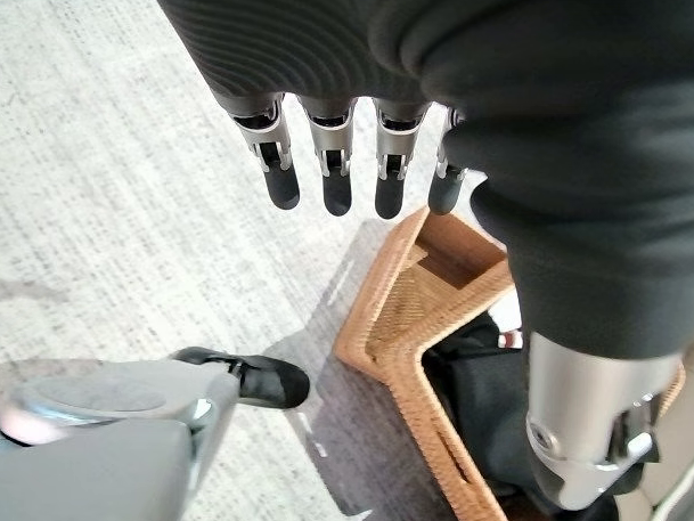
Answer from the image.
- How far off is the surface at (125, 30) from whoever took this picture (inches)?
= 23.0
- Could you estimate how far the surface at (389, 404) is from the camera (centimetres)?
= 57.6
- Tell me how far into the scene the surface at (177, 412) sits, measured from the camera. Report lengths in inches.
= 8.8
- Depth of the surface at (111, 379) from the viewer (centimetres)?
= 28.4
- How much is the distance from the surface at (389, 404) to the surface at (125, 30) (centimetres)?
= 72.7
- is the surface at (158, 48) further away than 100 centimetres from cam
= No.
